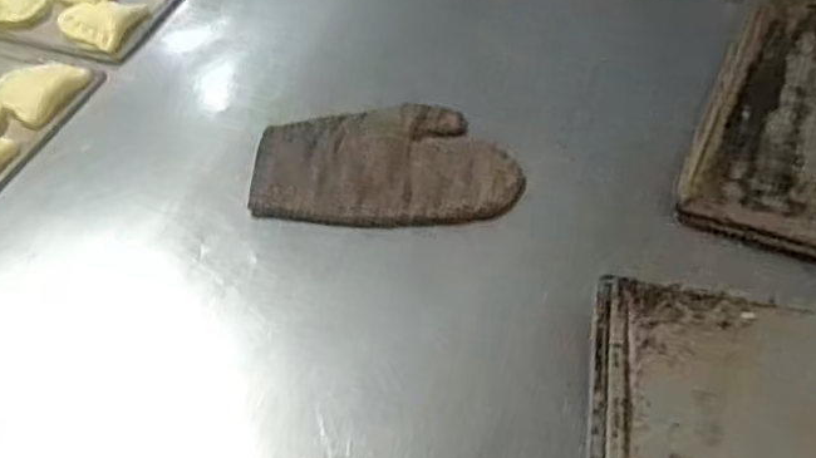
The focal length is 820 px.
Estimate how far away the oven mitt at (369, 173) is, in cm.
93.8
